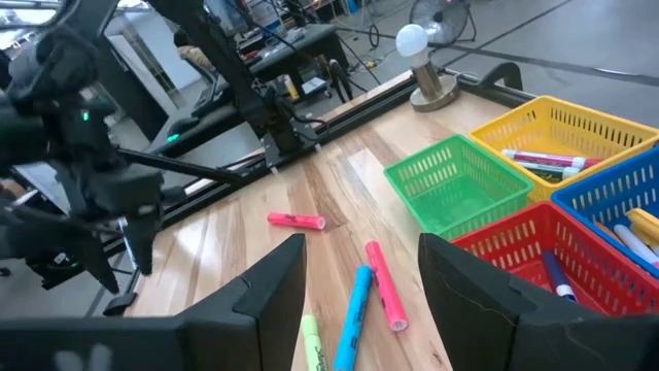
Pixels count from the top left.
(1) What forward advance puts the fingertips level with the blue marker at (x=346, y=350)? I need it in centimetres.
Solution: 14.2 centimetres.
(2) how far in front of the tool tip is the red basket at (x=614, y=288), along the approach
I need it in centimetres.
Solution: 10.8 centimetres.
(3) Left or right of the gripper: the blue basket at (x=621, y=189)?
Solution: Right.
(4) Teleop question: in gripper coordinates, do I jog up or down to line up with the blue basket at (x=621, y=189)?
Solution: Down.
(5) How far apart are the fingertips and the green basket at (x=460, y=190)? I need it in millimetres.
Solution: 368 millimetres.
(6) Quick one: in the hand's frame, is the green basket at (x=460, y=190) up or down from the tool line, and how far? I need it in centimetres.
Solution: Down by 10.3 centimetres.
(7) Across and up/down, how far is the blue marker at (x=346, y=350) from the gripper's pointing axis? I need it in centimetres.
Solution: Right by 0.4 centimetres; down by 19.7 centimetres.
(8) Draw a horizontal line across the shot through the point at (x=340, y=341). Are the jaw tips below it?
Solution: No.
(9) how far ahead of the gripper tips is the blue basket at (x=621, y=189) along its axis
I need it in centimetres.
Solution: 18.3 centimetres.
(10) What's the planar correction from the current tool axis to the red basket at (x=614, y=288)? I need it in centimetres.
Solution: Right by 20.0 centimetres; down by 10.1 centimetres.
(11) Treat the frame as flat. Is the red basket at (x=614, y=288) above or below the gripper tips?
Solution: Below.
